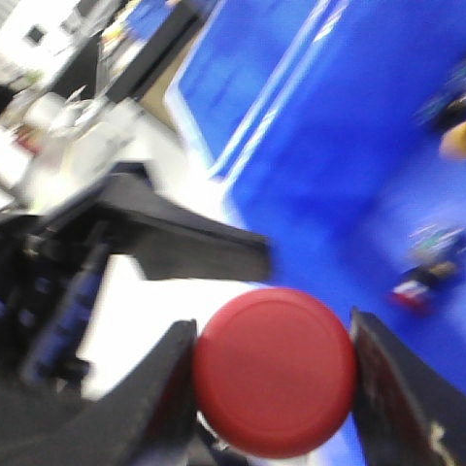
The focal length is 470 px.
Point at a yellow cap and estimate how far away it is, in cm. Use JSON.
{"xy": [458, 146], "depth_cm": 44.5}
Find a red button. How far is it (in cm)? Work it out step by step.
Pixel: (275, 363)
Opposite edges: (194, 373), (355, 373)
Size in the image = 355 − 194 = 161 px
Actual size ≈ 3.4 cm
Depth = focal length × actual size / size in the image = 470 × 3.4 / 161 = 9.9 cm
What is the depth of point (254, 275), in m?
0.178
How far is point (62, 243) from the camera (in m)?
0.182
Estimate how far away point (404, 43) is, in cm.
46.5
